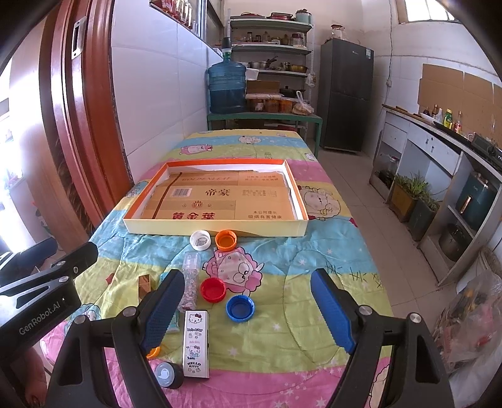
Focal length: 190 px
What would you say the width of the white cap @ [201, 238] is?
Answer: About 3.2 centimeters.
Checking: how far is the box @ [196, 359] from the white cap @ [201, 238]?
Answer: About 17.4 centimeters.
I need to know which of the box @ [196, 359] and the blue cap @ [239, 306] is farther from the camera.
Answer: The blue cap.
